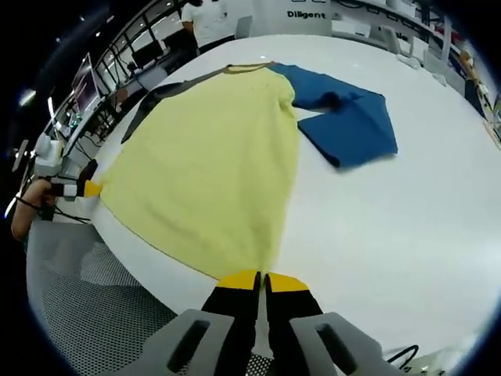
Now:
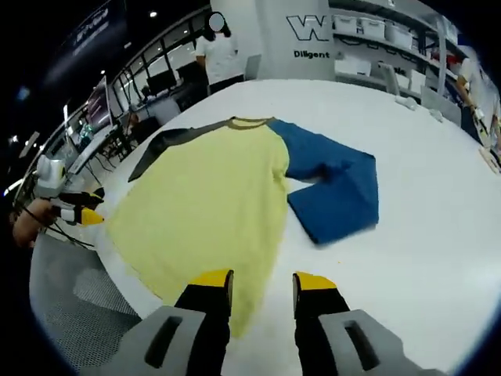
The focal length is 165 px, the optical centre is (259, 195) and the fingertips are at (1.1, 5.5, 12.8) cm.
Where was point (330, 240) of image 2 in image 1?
[352, 164]
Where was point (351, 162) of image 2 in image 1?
[359, 95]
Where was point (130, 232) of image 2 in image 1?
[124, 191]
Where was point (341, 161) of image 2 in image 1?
[350, 93]
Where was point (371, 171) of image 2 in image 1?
[382, 106]
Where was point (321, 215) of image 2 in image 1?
[337, 140]
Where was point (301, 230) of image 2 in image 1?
[318, 155]
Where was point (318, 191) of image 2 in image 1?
[330, 119]
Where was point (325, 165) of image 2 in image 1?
[333, 94]
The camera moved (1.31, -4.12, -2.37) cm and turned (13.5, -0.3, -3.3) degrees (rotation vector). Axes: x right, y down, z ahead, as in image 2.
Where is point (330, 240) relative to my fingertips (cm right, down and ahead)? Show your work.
Same point in image 1: (352, 164)
Lens distortion: too large to triangulate
Estimated depth ≈ 17.0 cm
Right of the camera ≈ 8.0 cm
Down from the camera ≈ 5.0 cm
From the fingertips = (right, down, depth) − fingertips = (8.0, 5.0, 17.0) − (1.1, 5.5, 12.8) = (6.9, -0.5, 4.2) cm
Is that point where the fingertips would close? no
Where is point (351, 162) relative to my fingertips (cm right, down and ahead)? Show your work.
Same point in image 1: (359, 95)
Lens distortion: too large to triangulate
Estimated depth ≈ 23.3 cm
Right of the camera ≈ 14.7 cm
Down from the camera ≈ -5.4 cm
From the fingertips = (right, down, depth) − fingertips = (14.7, -5.4, 23.3) − (1.1, 5.5, 12.8) = (13.6, -10.9, 10.5) cm
Is that point where the fingertips would close? no
